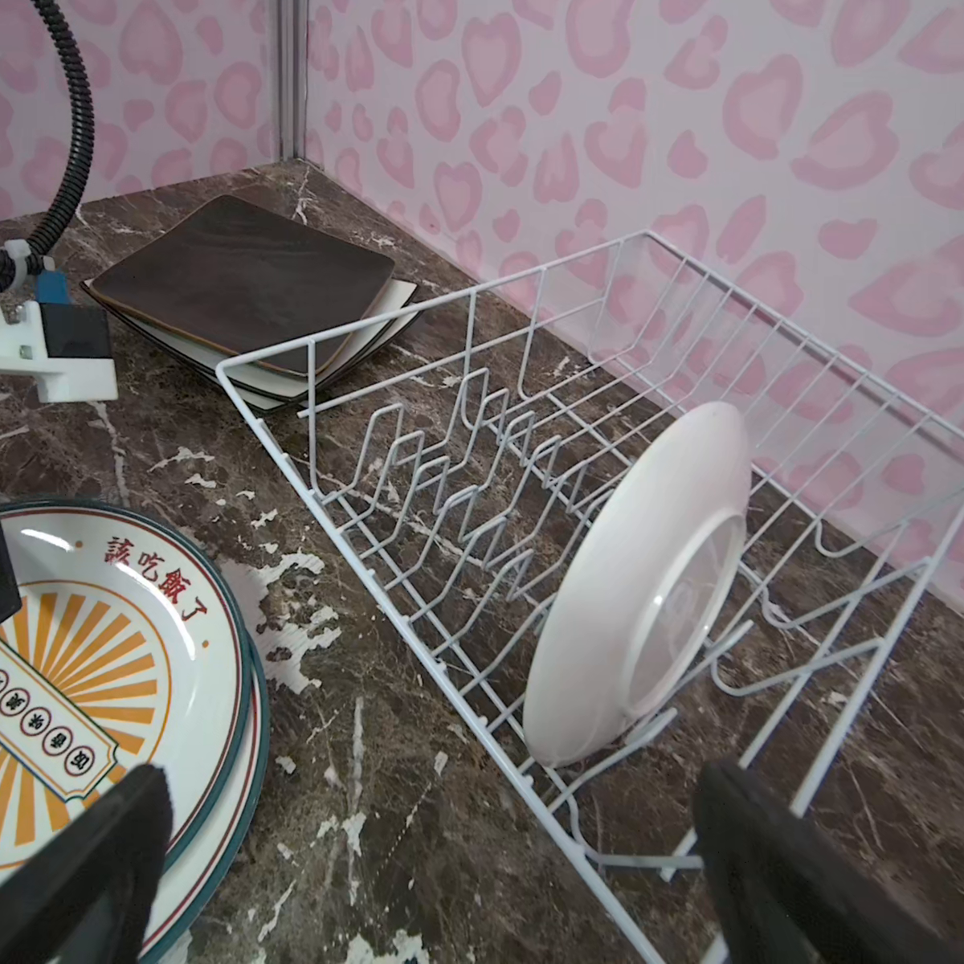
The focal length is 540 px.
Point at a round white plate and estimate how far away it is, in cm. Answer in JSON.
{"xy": [656, 560], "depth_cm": 22.0}
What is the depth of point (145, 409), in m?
0.42
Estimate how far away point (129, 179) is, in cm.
66.6
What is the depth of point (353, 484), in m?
0.41
